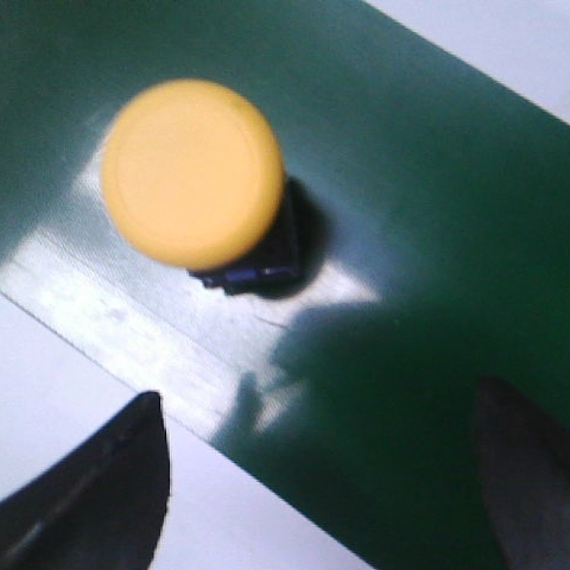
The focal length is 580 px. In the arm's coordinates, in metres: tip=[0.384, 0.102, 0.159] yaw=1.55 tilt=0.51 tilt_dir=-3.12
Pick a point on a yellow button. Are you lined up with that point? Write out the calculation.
Yellow button: pixel (192, 169)
Where the gripper would land: (333, 404)
Error right in the image ≈ -0.025 m
Error up in the image ≈ 0.052 m
Image right, in the arm's axes = (cos(yaw), sin(yaw)) = (cos(1.55), sin(1.55)) = (0.021, 1.000)
Image up, in the arm's axes = (-sin(yaw), cos(yaw)) = (-1.000, 0.021)
Move = error right * image right + error up * image up = -0.025 * (0.021, 1.000) + 0.052 * (-1.000, 0.021) = (-0.053, -0.024) m
Goal = tip + move = (0.384, 0.102) + (-0.053, -0.024) = (0.331, 0.078) m
Distance to move = sqrt((-0.053)^2 + (-0.024)^2) = 0.058 m
Lined up (within 0.02 m)? 0.058 >= 0.02, so no
